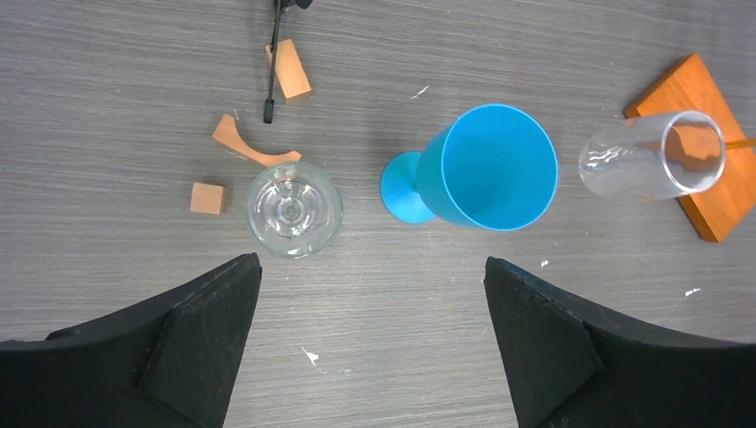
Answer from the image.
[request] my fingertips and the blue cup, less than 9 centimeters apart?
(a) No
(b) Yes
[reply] (a) No
